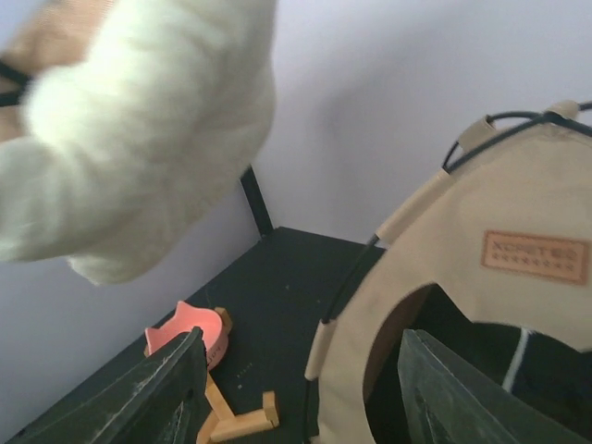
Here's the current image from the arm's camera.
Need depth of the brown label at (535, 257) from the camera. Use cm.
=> The camera is 25.0 centimeters from the brown label at (535, 257).
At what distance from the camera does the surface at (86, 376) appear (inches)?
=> Roughly 28.7 inches.
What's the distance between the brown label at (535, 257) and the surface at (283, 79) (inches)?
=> Straight line: 22.3 inches.
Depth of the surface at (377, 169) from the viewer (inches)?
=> That's 25.8 inches.
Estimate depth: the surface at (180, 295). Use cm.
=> Its depth is about 85.9 centimeters.
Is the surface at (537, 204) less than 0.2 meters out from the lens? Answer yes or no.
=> no
